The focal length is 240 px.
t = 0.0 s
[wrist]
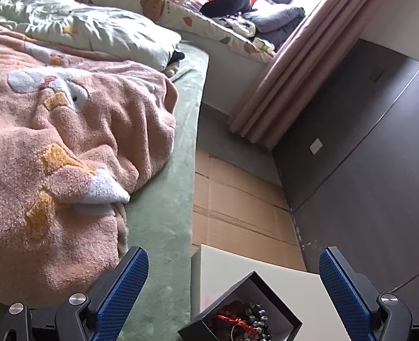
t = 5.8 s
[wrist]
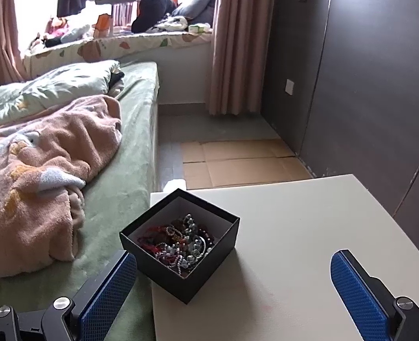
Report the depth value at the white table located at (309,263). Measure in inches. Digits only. 12
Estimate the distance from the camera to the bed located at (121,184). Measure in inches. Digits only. 17
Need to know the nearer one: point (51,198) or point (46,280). point (46,280)
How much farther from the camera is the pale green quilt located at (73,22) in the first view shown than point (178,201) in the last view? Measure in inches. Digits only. 9
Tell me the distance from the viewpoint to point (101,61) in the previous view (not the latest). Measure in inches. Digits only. 23
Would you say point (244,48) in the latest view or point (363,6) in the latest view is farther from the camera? point (244,48) in the latest view
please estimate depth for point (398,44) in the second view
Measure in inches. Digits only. 23
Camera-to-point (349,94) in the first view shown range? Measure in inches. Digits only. 51
